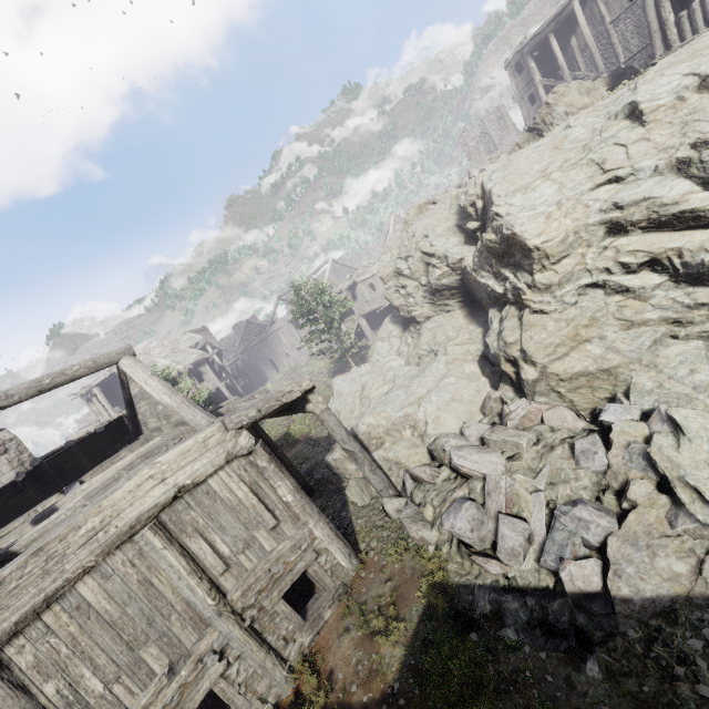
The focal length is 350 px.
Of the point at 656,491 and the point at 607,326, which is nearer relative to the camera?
the point at 656,491

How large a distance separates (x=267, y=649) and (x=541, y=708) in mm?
4822

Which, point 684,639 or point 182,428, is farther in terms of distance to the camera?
point 182,428

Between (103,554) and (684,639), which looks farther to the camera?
(103,554)

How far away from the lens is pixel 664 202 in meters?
6.67

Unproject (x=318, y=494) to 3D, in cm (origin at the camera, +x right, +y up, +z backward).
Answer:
(-133, -519, -1313)

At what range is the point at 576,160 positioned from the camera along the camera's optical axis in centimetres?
820

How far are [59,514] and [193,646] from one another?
3817mm

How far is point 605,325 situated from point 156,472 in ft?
31.4

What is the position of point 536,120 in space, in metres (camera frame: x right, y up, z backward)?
(6.96, 8.94, -13.53)

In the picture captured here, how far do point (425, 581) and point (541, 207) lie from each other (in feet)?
27.3

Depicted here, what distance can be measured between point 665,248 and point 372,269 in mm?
26480

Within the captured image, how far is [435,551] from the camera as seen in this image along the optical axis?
750 cm

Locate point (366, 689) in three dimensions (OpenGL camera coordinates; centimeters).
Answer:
(20, -581, -614)

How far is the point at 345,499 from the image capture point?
11.9m

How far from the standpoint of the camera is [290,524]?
784 cm

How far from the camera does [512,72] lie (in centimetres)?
3167

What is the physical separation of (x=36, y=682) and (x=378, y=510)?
24.1 ft

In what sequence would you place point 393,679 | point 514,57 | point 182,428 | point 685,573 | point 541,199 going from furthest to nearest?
point 514,57 > point 182,428 > point 541,199 > point 393,679 > point 685,573

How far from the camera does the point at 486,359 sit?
11.7 metres

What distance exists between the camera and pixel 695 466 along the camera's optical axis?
5387 mm

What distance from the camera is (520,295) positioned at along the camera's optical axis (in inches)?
349

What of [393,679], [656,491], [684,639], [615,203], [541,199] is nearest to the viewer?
[684,639]
